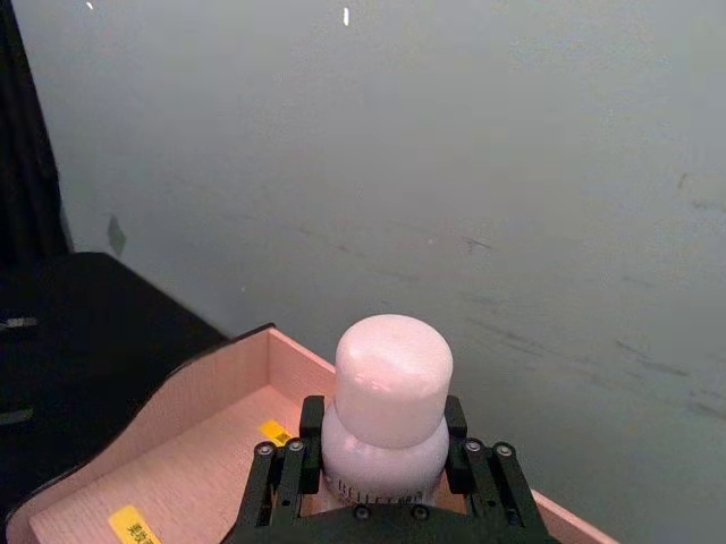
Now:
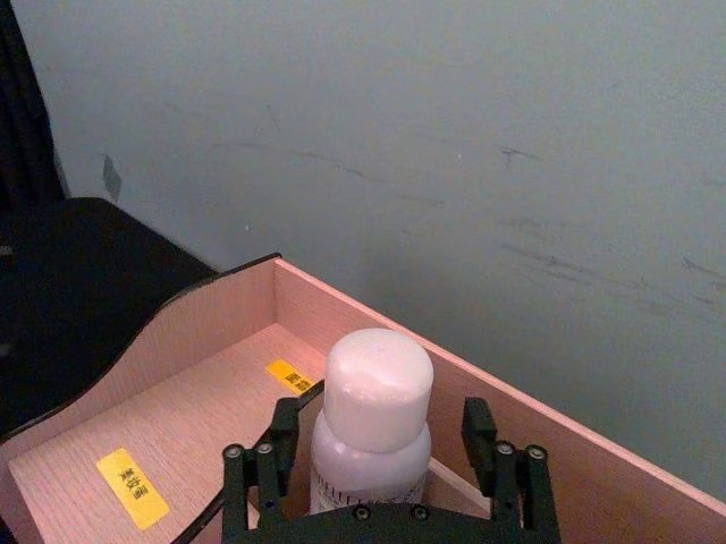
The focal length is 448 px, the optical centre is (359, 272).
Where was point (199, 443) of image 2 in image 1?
[199, 500]
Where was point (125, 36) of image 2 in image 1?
[138, 116]
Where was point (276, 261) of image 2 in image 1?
[270, 330]
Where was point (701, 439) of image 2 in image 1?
[641, 494]
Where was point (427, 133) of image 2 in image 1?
[402, 221]
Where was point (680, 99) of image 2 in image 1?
[599, 212]
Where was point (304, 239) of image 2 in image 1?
[295, 303]
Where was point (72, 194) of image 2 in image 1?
[76, 248]
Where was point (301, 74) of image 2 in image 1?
[295, 163]
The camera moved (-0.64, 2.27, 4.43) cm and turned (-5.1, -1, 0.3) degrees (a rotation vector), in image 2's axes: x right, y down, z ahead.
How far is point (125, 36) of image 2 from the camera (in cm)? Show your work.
In image 1: (138, 116)
Lens distortion: small
With the camera's turn undone = (138, 116) rotated by (5.1, 1, -0.3) degrees = (139, 73)
Parallax in y = 73 - 36 = 37 px
Pixels from centre = 73 - 272 = -199 px
Depth = (focal length * move down - pixels from centre * move ahead) / parallax = (448 * 2.27 - (-199) * 4.43) / 37 = (1016.96 - (-881.57)) / 37 = 1898.53 / 37 = 51.3 cm
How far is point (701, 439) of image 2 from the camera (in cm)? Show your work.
In image 1: (641, 494)
Lens distortion: small
With the camera's turn undone = (641, 494) rotated by (5.1, 1, -0.3) degrees = (642, 447)
Parallax in x = 642 - 701 = -59 px
Pixels from centre = 642 - 359 = 283 px
Depth = (focal length * move right - pixels from centre * move ahead) / parallax = (448 * (-0.64) - 283 * 4.43) / (-59) = (-286.72 - 1253.69) / (-59) = -1540.41 / (-59) = 26.1 cm
